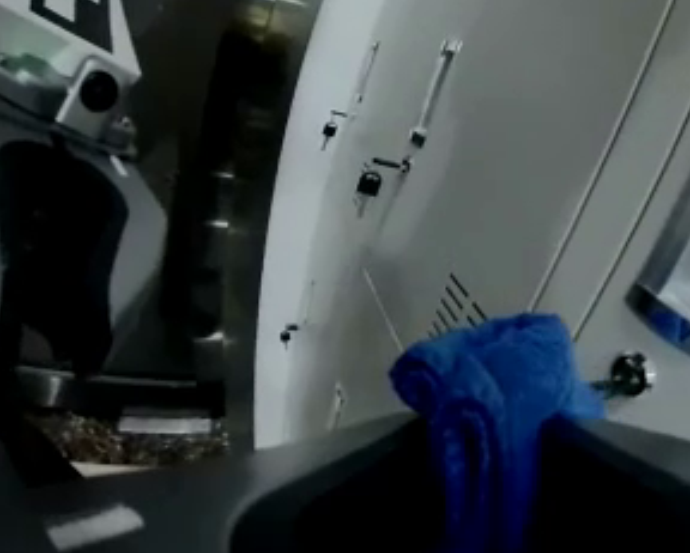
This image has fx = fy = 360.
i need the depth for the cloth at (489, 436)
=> Somewhere near 3 in.
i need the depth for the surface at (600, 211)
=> Somewhere near 5 in.
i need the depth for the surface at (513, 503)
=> Somewhere near 3 in.
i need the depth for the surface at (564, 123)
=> Somewhere near 6 in.
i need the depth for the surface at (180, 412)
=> Somewhere near 49 in.
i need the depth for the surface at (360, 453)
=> Somewhere near 3 in.
